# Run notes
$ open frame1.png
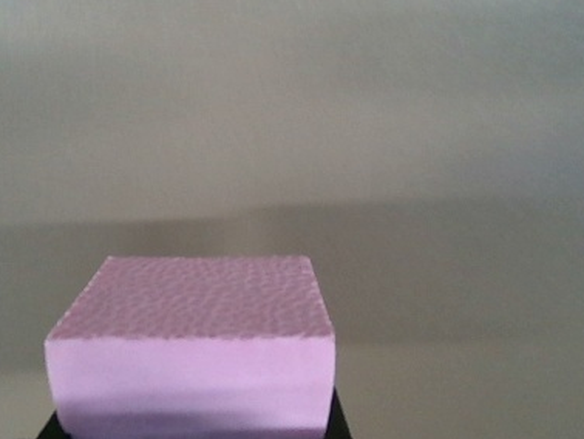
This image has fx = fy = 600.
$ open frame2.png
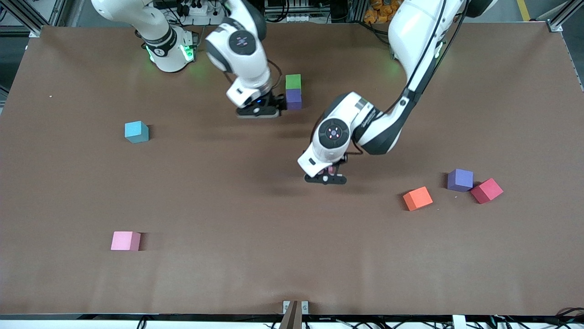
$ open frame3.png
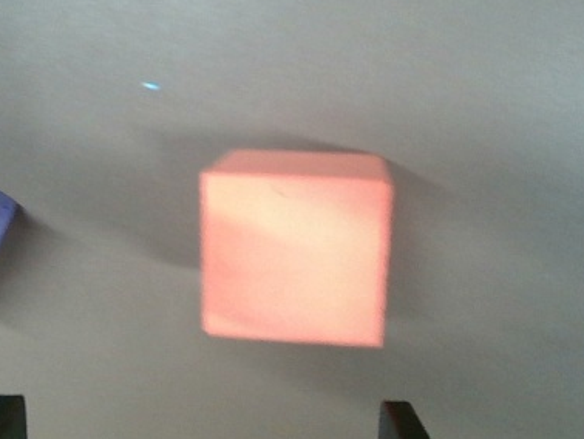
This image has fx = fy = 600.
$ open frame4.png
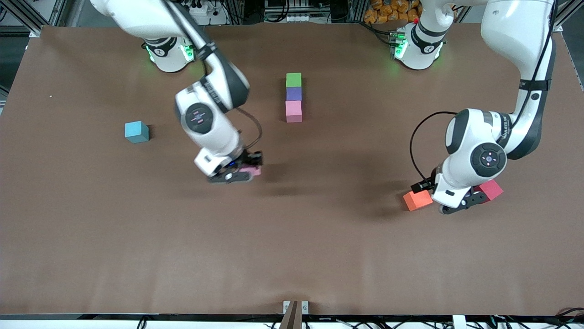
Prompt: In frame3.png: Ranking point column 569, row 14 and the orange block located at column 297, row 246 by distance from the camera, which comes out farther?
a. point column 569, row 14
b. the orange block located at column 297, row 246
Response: a

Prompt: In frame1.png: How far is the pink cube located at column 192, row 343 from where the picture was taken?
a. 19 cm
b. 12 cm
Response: b

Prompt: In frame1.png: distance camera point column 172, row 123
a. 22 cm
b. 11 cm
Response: a

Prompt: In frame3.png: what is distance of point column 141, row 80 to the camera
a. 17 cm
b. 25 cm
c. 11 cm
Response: b

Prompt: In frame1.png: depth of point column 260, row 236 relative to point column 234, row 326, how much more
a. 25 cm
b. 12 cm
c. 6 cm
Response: b

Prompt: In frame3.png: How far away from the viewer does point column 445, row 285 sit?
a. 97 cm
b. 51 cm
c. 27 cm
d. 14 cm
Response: c

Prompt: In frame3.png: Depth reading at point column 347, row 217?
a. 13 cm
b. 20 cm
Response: b

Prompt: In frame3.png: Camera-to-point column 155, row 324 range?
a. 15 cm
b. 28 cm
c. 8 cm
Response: b

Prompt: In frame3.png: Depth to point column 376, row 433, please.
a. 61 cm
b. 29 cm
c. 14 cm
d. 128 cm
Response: b

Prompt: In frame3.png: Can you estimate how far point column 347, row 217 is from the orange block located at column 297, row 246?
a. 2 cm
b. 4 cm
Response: a

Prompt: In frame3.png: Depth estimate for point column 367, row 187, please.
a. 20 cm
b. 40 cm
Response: a

